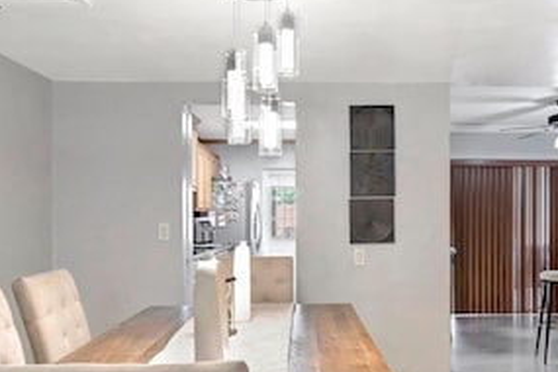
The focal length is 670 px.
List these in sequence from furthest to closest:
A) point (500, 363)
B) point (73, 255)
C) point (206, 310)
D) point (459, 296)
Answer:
1. point (459, 296)
2. point (500, 363)
3. point (73, 255)
4. point (206, 310)

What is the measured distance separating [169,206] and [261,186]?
14.3 feet

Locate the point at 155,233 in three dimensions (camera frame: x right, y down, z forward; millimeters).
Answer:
(-795, 322, 4427)

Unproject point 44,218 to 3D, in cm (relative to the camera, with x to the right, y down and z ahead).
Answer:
(-145, 21, 429)

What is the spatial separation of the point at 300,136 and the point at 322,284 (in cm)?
101

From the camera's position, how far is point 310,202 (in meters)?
4.50

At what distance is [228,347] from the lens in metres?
2.40

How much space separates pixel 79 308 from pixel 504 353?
4.08 meters

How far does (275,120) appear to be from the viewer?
9.14 ft

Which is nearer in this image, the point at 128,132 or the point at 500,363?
the point at 128,132

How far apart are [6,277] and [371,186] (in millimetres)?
2289

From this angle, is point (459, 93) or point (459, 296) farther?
point (459, 296)

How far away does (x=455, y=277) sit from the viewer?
795cm

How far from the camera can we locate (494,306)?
7.91 meters

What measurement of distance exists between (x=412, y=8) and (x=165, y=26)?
44.5 inches

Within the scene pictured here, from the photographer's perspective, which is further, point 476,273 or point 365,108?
point 476,273

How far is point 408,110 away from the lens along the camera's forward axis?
4.53m

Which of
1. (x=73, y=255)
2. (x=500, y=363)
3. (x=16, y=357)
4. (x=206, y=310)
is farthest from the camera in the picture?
(x=500, y=363)

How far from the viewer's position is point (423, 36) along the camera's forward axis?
10.9ft

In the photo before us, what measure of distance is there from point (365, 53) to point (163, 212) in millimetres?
1678

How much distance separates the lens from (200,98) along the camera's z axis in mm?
4473

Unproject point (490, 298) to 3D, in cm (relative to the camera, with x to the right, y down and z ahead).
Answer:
(258, 137, 794)

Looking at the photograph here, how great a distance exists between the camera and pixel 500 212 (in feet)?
26.3
